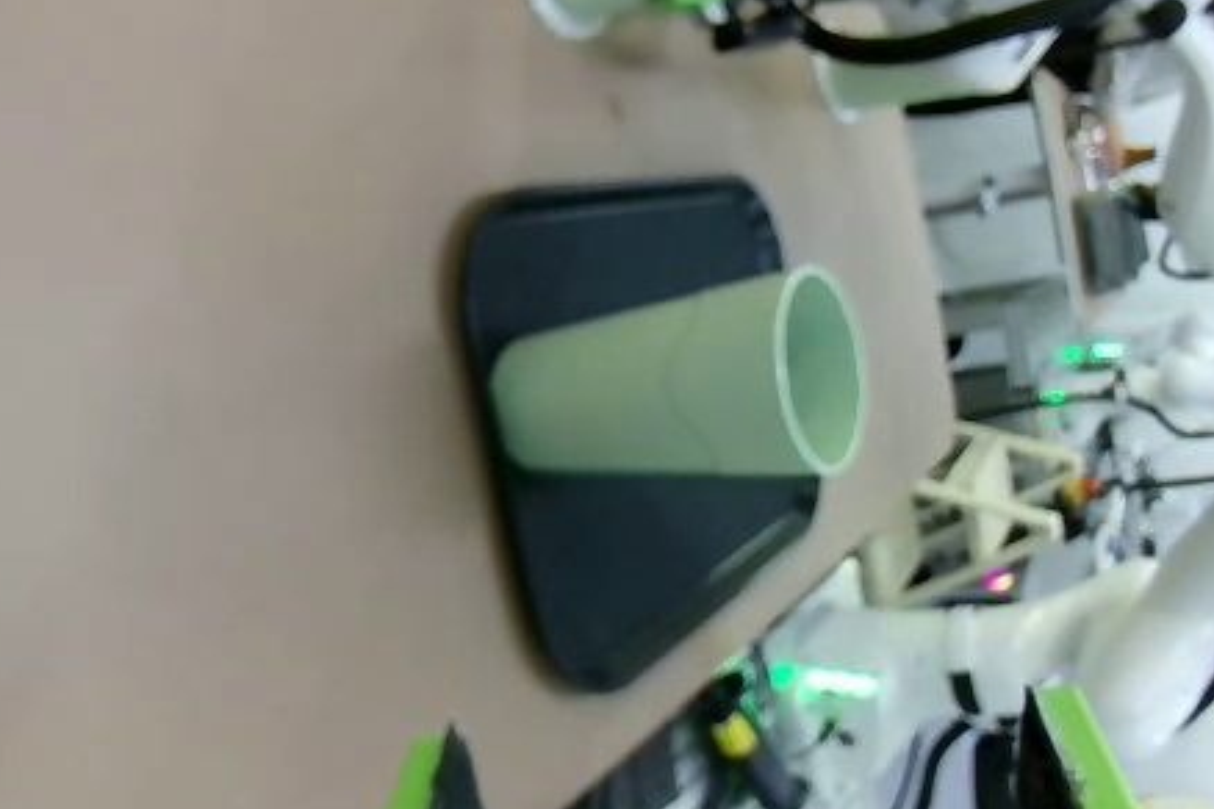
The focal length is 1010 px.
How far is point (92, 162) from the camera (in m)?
0.312
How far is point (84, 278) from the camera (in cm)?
30.7
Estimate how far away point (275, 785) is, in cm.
34.6
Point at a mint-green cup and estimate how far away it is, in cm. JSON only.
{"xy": [724, 380], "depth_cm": 39.4}
